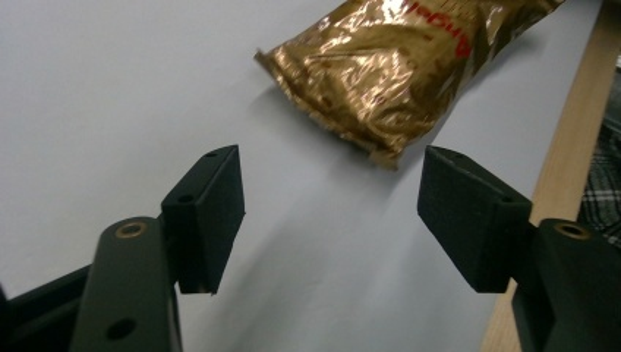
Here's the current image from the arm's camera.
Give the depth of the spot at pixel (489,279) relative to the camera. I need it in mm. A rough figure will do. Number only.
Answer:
81
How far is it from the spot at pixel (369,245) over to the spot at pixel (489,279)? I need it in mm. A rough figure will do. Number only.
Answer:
63
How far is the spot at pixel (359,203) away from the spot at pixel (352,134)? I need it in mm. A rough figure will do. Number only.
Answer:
33
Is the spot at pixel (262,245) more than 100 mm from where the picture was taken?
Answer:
yes
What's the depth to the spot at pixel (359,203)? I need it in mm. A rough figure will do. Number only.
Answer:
152
